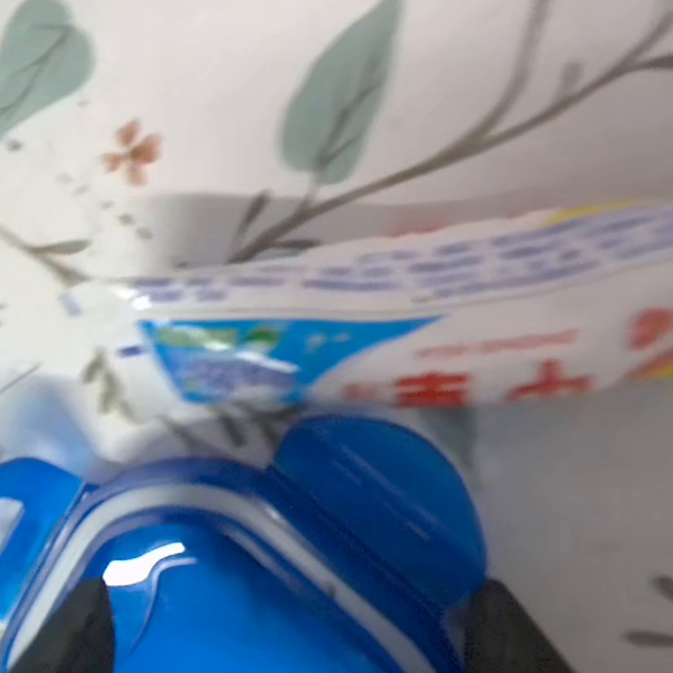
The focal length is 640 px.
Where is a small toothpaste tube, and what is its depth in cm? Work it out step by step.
Location: (553, 302)
Endpoints: (481, 222), (510, 402)
Size in the image = sqrt((510 - 481)^2 + (402 - 222)^2) = 182 px
True size ≈ 2.4 cm
Depth = focal length * true size / size in the image = 640 * 2.4 / 182 = 8.4 cm
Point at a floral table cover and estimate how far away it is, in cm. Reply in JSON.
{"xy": [1, 0], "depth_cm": 12.1}
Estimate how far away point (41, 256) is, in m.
0.121
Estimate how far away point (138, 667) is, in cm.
10.1
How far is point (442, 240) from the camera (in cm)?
9.1
